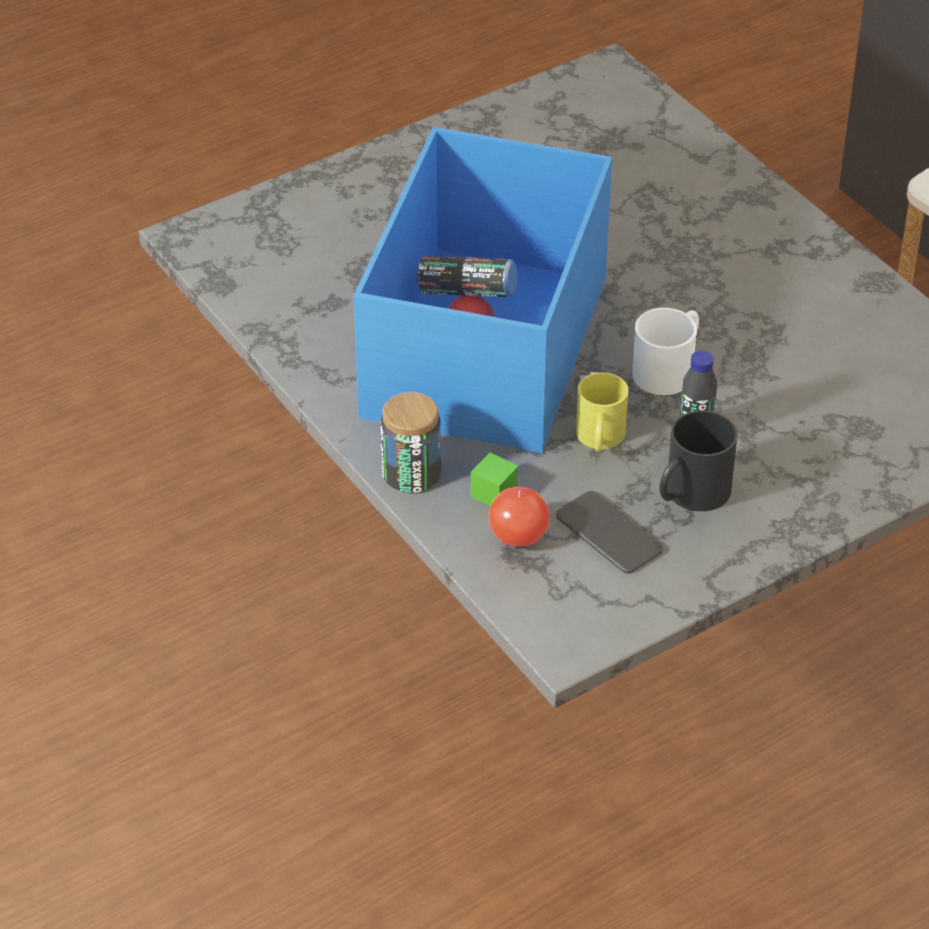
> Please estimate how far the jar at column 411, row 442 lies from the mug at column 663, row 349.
0.39 m.
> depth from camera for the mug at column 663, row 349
3.37 m.
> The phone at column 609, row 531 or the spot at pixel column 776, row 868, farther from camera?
The spot at pixel column 776, row 868.
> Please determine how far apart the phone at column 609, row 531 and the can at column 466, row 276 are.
0.44 m.
